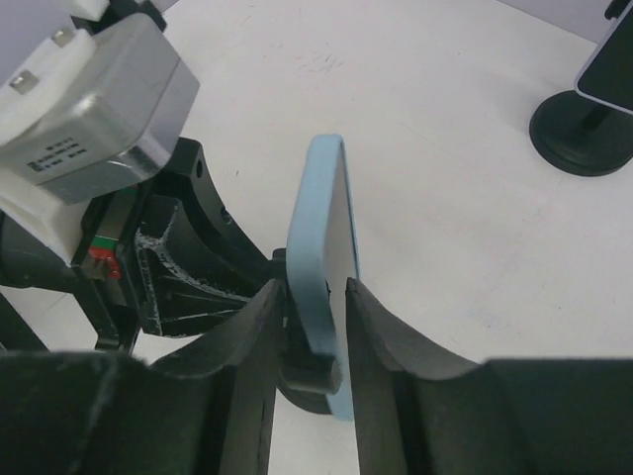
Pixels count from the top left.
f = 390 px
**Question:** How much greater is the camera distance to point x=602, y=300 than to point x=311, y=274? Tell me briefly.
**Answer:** My estimate is 25.0cm.

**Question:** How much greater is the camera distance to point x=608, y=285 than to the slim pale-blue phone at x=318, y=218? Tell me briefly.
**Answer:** My estimate is 25.2cm.

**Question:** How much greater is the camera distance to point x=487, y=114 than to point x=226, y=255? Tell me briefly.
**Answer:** My estimate is 27.5cm.

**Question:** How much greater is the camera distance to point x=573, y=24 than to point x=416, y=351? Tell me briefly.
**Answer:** My estimate is 41.7cm.

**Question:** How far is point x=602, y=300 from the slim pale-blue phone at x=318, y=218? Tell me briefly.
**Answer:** About 37.7cm.

